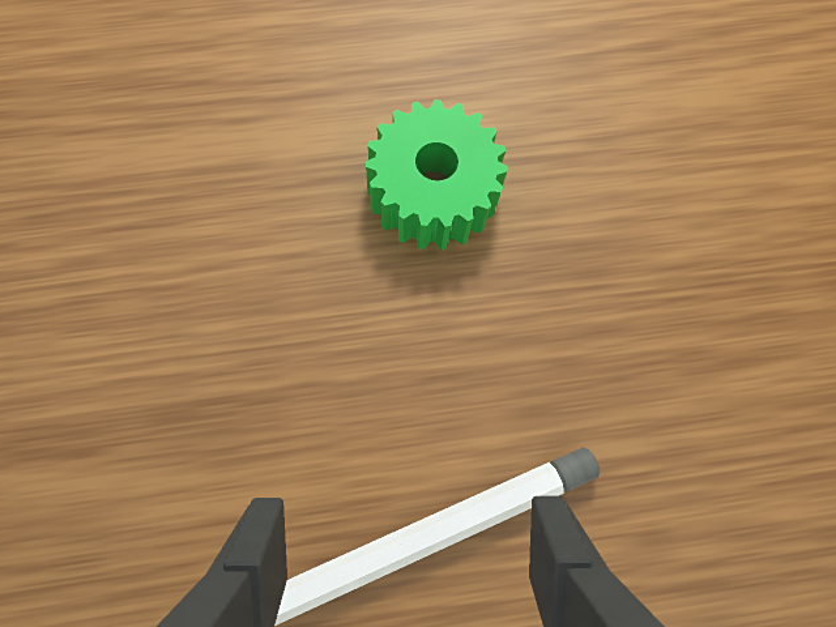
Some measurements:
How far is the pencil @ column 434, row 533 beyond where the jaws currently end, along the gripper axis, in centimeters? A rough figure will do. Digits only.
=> 6
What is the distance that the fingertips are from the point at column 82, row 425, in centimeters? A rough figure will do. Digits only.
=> 13
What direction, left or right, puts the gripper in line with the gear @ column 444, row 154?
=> right
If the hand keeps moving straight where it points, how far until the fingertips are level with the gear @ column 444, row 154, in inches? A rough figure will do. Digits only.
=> 5
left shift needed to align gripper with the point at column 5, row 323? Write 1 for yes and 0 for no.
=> 1
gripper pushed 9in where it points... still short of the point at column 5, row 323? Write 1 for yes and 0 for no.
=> 0
